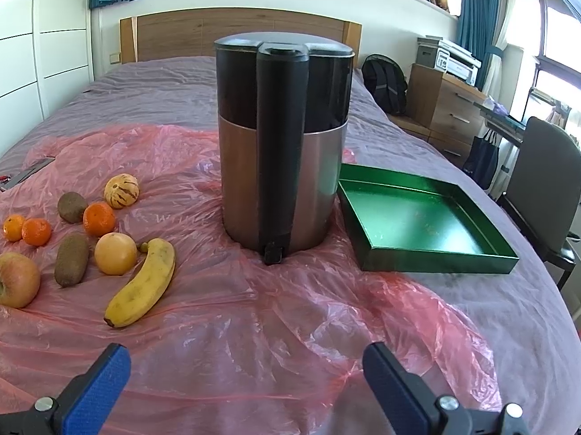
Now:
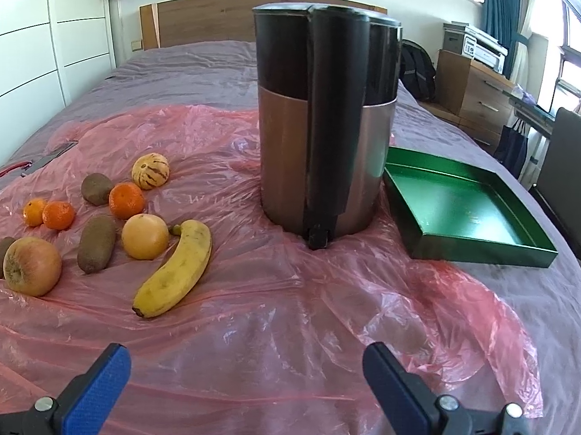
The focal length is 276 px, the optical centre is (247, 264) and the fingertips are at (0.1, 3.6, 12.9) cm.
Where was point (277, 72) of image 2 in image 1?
[233, 103]
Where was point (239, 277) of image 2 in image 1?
[198, 291]
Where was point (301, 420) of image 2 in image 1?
[252, 417]
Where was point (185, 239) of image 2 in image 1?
[151, 257]
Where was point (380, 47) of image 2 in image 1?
[329, 79]
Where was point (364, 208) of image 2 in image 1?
[317, 225]
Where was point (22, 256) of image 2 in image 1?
[4, 270]
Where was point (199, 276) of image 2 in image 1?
[163, 290]
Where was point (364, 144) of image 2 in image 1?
[315, 166]
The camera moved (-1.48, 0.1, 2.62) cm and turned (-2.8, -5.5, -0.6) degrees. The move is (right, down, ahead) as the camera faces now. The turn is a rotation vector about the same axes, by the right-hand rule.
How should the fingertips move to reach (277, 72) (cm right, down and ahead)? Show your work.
Match in image 1: (233, 103)
Lens distortion: too large to triangulate
Depth by eye ≈ 18.0 cm
Right of the camera ≈ 2.4 cm
Down from the camera ≈ -15.4 cm
Offset = (right, down, depth) − fingertips = (2.4, -15.4, 18.0) − (0.1, 3.6, 12.9) = (2.3, -19.0, 5.1) cm
Is that point where the fingertips would close? no
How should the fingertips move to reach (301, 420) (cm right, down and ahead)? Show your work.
Match in image 1: (252, 417)
Lens distortion: too large to triangulate
Depth by eye ≈ 15.6 cm
Right of the camera ≈ 3.5 cm
Down from the camera ≈ 10.2 cm
Offset = (right, down, depth) − fingertips = (3.5, 10.2, 15.6) − (0.1, 3.6, 12.9) = (3.4, 6.6, 2.7) cm
Is that point where the fingertips would close? no
